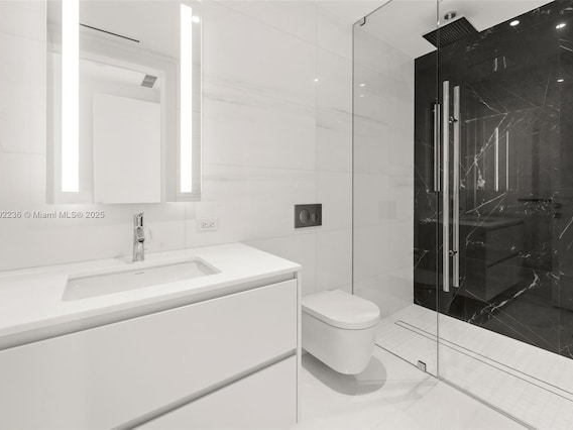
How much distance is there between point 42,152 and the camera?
3.69ft

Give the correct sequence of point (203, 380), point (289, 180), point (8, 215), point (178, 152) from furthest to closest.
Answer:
point (289, 180), point (178, 152), point (8, 215), point (203, 380)

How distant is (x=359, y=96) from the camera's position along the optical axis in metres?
2.09

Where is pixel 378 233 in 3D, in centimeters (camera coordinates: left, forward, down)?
(-68, 211, 14)

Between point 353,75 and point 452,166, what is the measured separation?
3.16ft

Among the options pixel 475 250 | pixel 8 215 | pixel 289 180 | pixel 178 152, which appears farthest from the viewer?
pixel 475 250

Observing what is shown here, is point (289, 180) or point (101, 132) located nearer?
point (101, 132)

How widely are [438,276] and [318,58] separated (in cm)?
171

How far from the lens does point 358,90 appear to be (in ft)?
6.88

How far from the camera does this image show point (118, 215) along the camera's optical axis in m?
1.26

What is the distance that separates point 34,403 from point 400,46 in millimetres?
2463

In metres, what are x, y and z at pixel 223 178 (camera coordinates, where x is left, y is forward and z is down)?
(0.33, 1.52, -0.19)

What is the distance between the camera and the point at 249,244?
1.63 meters

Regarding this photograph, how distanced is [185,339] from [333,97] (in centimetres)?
176

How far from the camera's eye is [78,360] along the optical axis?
0.72 metres

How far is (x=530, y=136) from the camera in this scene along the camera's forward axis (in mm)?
1920

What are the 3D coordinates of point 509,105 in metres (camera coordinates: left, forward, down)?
(-1.59, 2.00, -0.78)

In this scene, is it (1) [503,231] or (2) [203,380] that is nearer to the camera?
(2) [203,380]

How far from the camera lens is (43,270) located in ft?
3.58

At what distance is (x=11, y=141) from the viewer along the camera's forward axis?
1068 millimetres

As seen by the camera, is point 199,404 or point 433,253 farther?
point 433,253

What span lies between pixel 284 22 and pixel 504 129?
66.8 inches

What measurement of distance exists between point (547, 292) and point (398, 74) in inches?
70.8
